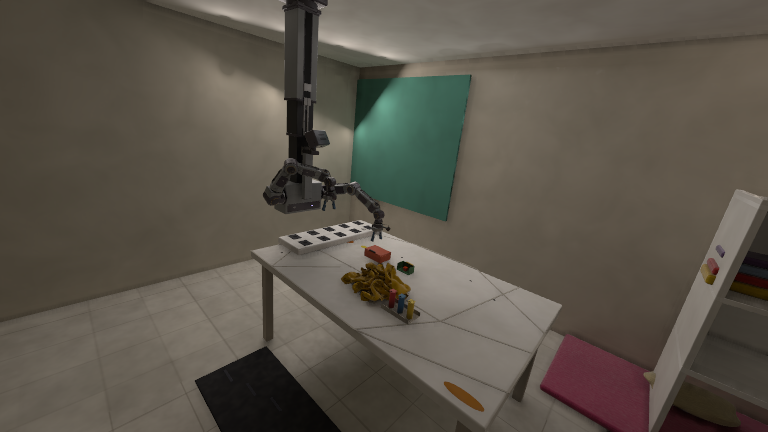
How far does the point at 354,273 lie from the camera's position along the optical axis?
1.76 metres

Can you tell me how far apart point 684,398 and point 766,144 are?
164.4 cm

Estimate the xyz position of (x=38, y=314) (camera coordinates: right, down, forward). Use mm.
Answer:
(-2625, 748, 2211)

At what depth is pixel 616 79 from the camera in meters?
2.12

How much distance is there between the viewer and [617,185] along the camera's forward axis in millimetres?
2208

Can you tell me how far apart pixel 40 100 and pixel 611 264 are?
4294 millimetres

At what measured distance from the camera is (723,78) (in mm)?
1791

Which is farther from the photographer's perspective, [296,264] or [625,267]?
[625,267]

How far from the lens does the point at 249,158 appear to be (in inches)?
121.28

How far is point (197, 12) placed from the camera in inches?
91.84

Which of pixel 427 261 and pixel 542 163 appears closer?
pixel 427 261

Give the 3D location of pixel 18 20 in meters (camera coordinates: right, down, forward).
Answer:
(-2.285, -1.222, 1.820)

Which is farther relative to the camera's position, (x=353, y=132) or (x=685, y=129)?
(x=353, y=132)

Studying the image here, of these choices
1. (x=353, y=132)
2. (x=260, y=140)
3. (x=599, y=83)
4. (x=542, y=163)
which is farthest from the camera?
(x=353, y=132)

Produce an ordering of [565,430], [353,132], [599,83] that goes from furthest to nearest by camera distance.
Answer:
1. [353,132]
2. [599,83]
3. [565,430]

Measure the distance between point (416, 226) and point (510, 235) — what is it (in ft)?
3.66

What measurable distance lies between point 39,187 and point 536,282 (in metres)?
4.00

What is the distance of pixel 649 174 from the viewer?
2079 millimetres

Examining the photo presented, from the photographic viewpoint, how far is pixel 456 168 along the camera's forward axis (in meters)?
3.09

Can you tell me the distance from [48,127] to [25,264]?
100.8cm

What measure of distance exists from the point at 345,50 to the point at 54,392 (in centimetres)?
338.0

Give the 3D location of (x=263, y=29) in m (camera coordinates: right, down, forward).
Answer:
(-1.076, -1.666, 2.599)

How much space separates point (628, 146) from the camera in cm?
213.3
